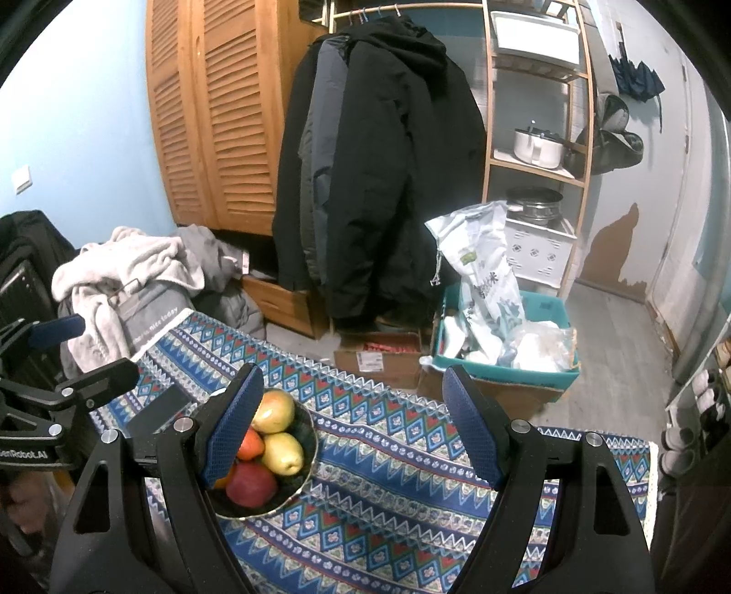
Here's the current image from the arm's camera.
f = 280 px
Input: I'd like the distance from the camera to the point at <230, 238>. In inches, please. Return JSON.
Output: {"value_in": 43.0}
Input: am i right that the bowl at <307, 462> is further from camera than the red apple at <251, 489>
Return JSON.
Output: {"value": true}
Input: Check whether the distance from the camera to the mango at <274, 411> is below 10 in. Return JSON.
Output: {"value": false}
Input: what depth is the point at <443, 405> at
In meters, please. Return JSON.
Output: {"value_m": 0.426}
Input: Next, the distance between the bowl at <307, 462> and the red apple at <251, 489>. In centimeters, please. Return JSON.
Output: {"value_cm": 9.1}
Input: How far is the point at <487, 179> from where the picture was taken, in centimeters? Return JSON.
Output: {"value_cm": 64.2}
